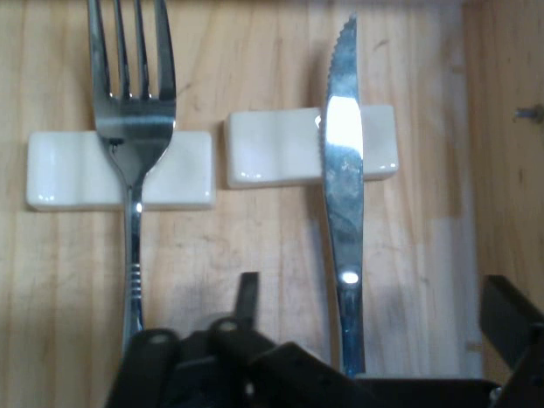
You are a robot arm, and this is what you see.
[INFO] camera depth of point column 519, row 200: 22.4 centimetres
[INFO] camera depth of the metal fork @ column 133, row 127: 21.4 centimetres
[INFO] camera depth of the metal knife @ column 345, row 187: 23.1 centimetres
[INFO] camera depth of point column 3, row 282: 22.3 centimetres
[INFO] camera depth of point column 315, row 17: 25.1 centimetres
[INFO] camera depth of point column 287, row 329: 23.2 centimetres
